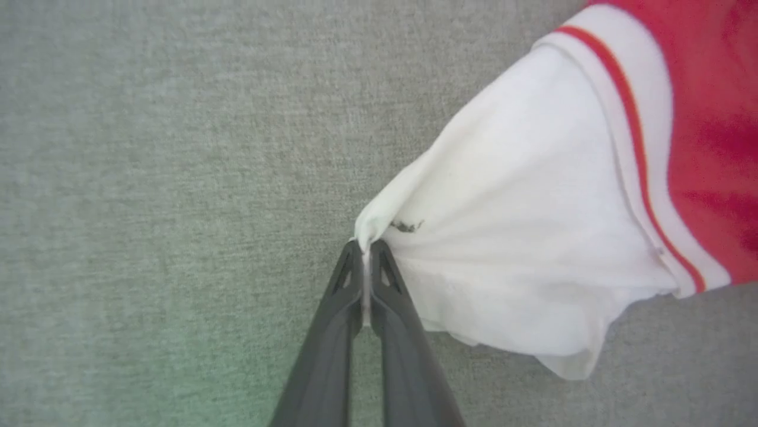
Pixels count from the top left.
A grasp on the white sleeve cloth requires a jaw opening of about 8.5 centimetres.
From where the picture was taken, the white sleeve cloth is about 9.5 centimetres away.
